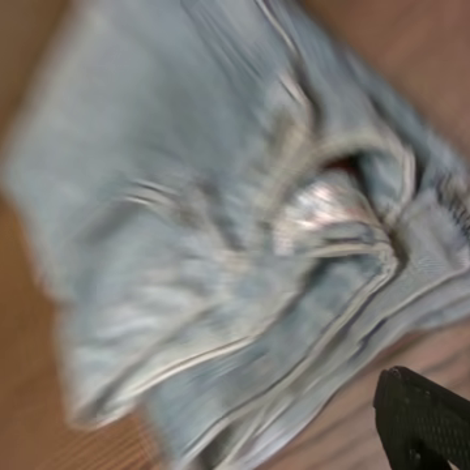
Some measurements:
(1) Robot, how far up or down in your own frame do you need to shift to line up with the denim at x=265, y=227?
Solution: up: 0.1 inches
(2) What's the approach distance from the fingertips to the denim at x=265, y=227?
a) 2.3 inches b) 3.3 inches c) 1.7 inches d) 4.7 inches
Solution: b)
(3) Tell me if the denim at x=265, y=227 is further right than the fingers.
a) No b) Yes
Solution: b)
